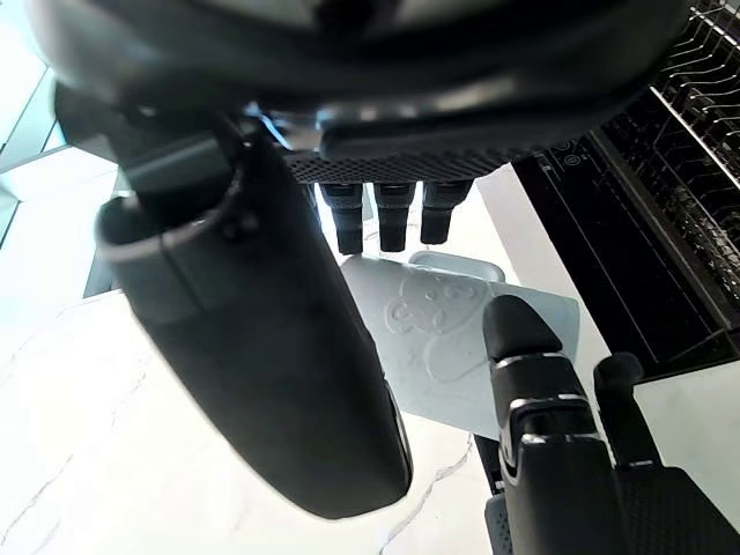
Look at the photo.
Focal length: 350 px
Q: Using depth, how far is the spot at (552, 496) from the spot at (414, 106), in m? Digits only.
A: 0.086
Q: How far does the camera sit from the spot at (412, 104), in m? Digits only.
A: 0.049
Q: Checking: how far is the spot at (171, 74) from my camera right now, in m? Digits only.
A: 0.043
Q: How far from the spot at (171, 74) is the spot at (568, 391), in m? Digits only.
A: 0.106
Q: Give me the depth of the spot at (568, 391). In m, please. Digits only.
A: 0.092
